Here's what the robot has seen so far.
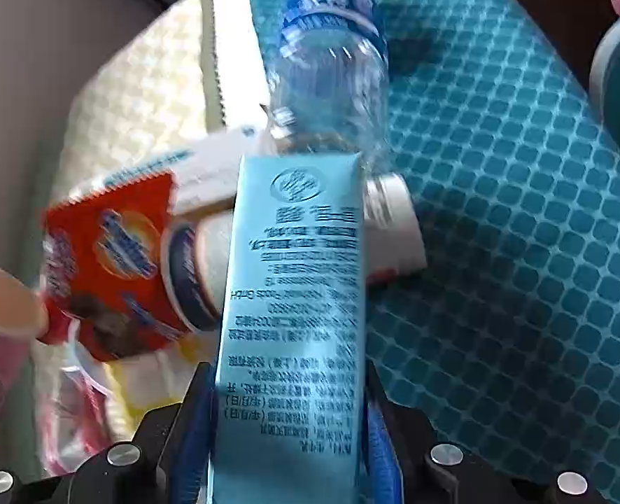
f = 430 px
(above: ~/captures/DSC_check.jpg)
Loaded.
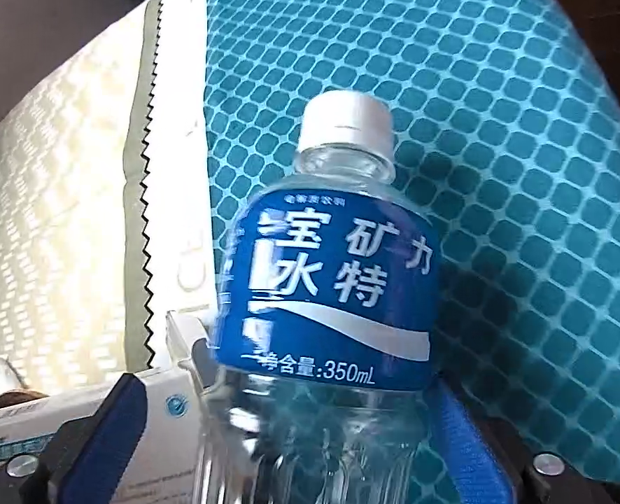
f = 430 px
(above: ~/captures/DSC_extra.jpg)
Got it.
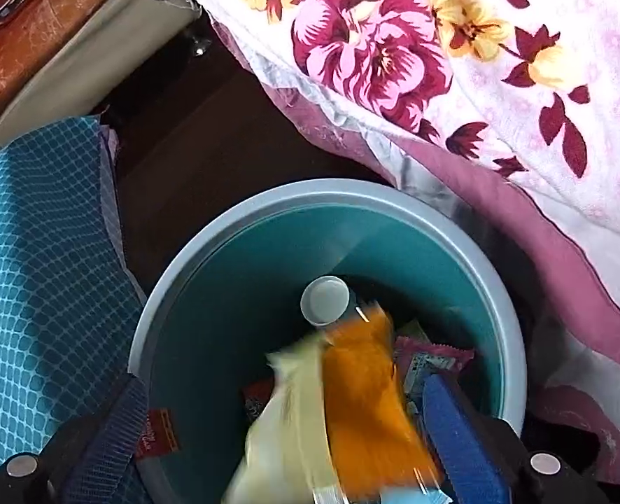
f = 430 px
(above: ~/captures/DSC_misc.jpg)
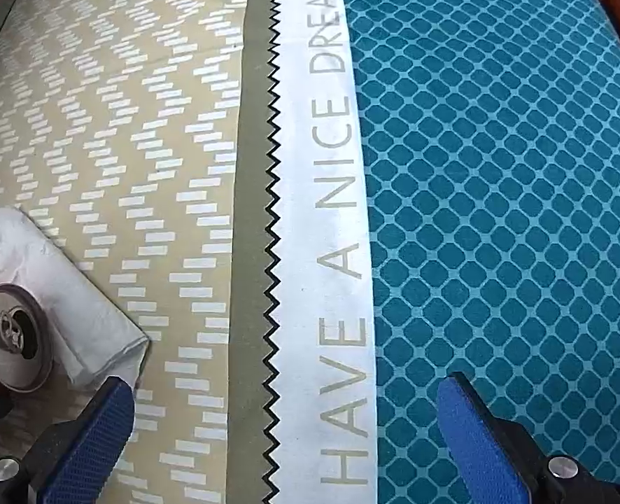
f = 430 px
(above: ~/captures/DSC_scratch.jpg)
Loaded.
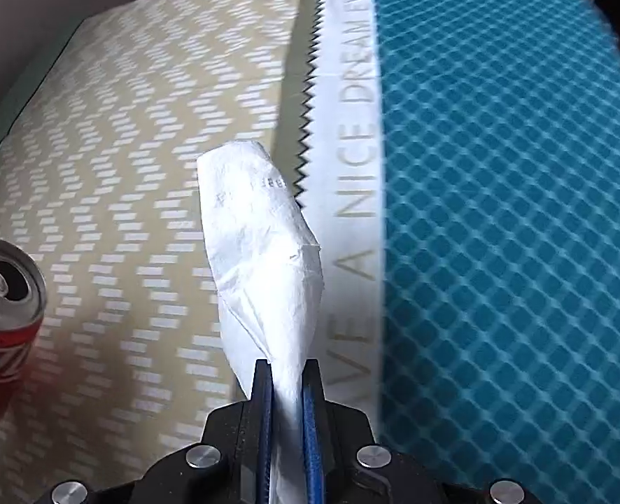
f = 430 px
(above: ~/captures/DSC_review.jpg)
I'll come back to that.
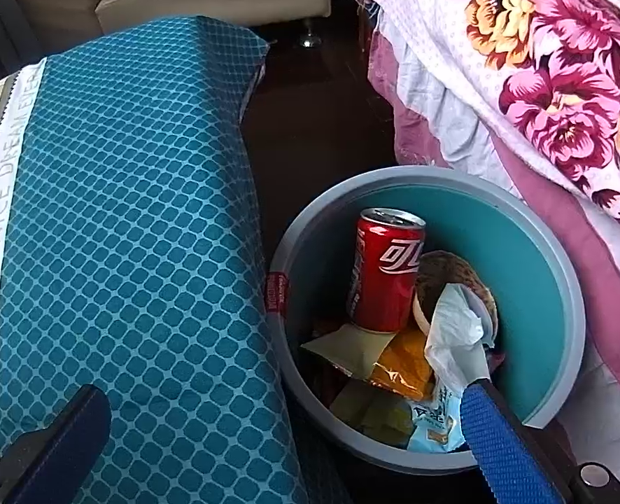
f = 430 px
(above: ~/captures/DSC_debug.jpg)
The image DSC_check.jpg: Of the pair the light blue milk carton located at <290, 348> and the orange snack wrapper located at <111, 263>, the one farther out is the orange snack wrapper.
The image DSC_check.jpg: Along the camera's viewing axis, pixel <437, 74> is 23 centimetres out.
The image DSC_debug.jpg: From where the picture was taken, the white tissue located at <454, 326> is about 33 centimetres away.
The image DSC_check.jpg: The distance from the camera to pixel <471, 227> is 19 centimetres.
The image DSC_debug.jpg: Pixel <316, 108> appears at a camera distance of 114 centimetres.
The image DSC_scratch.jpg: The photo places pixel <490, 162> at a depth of 19 centimetres.
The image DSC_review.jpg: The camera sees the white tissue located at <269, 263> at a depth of 13 centimetres.
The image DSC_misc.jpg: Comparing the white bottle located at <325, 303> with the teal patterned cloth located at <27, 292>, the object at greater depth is the white bottle.
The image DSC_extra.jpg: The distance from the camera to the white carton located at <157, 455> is 14 centimetres.
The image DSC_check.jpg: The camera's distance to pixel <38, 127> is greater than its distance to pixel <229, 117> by 34 centimetres.
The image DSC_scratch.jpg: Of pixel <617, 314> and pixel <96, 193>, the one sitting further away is pixel <96, 193>.
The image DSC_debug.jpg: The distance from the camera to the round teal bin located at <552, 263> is 30 centimetres.
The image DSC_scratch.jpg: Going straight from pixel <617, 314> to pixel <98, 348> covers 24 centimetres.
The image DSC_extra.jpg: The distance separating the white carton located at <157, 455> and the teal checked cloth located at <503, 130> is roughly 18 centimetres.
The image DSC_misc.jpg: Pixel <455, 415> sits 9 centimetres from the camera.
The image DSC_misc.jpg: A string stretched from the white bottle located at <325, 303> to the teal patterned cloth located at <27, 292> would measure 23 centimetres.
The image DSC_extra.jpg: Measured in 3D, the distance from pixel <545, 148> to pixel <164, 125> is 20 centimetres.
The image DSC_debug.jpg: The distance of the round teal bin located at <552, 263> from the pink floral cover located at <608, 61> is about 17 centimetres.
